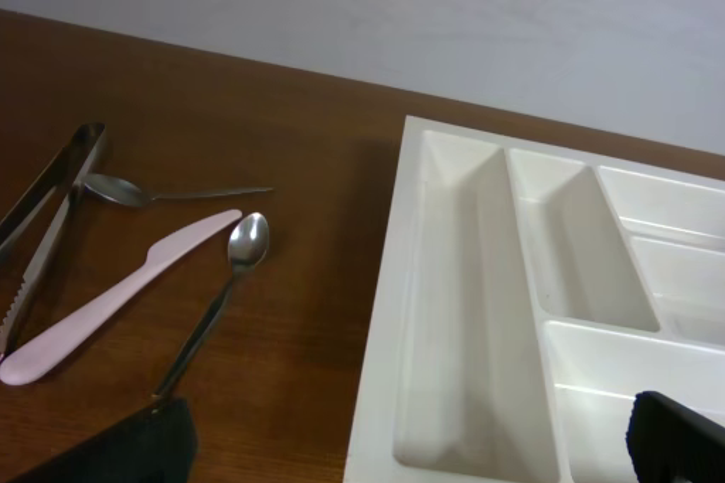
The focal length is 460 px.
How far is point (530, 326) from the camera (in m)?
0.259
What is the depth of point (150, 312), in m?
0.270
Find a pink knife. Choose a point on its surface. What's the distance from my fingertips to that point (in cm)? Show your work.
Where the fingertips would meet: pixel (410, 418), depth ≈ 9.5 cm
Pink knife: pixel (47, 349), depth ≈ 23.4 cm
Ahead = object depth - fingertip depth = 23.4 - 9.5 = 13.9 cm
Right of the fingertips ≈ -18.9 cm
Down from the fingertips ≈ 1.4 cm
Distance = √(ahead² + right² + down²) = √(13.9² + (-18.9)² + 1.4²) = 23.5 cm
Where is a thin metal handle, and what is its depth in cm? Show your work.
Location: (204, 327)
Edges: (157, 398), (236, 278)
Size in pixels = √((236 - 157)² + (398 - 278)²) = 144 px
Physical size ≈ 8.8 cm
Depth = focal length · physical size / size in pixels = 460 · 8.8 / 144 = 28.1 cm
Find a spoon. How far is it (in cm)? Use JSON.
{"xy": [248, 242], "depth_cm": 30.7}
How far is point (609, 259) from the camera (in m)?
0.339
